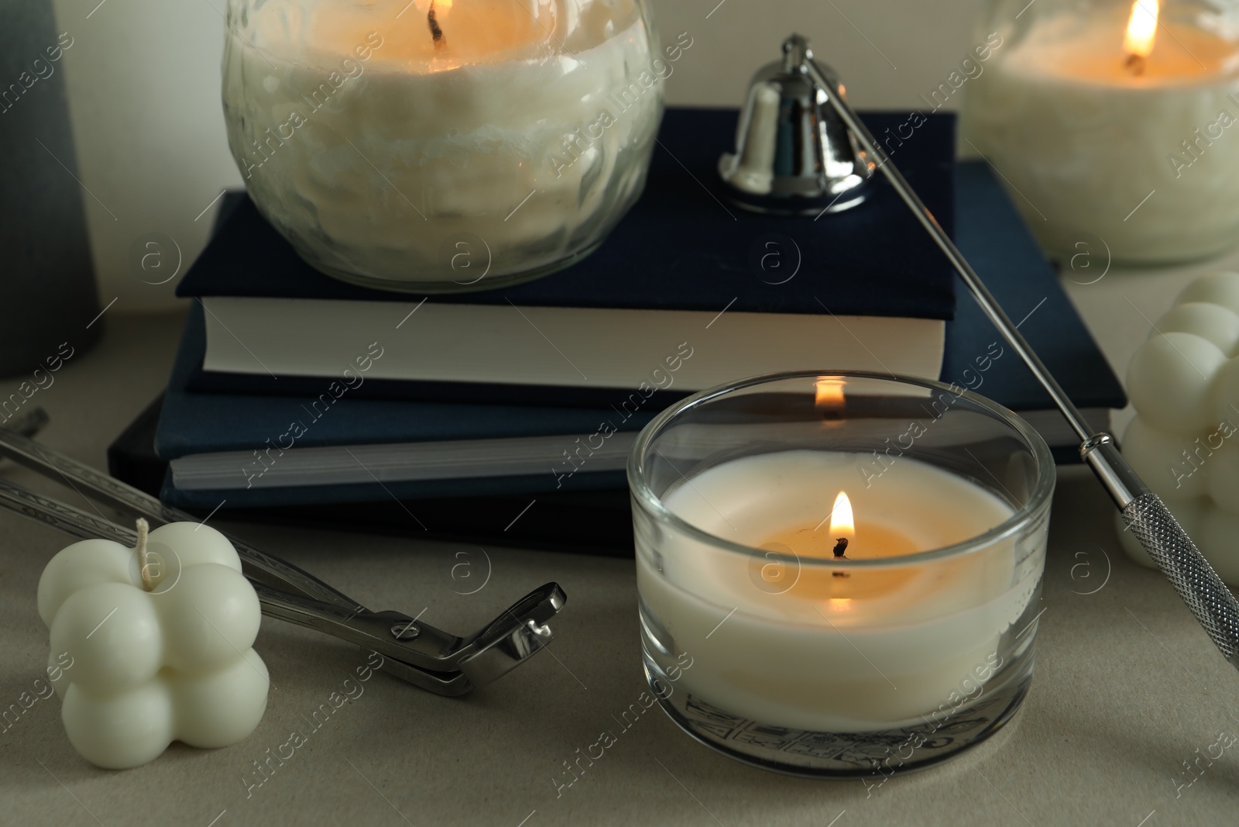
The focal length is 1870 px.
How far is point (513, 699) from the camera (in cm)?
36.8
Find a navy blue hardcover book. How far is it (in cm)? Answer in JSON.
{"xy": [431, 423], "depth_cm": 41.0}
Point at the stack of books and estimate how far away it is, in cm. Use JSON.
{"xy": [581, 347], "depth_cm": 41.4}
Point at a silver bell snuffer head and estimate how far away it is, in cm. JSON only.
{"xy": [794, 143], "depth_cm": 46.2}
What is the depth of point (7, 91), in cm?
46.0
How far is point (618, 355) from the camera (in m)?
0.414
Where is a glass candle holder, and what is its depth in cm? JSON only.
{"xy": [840, 566], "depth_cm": 32.3}
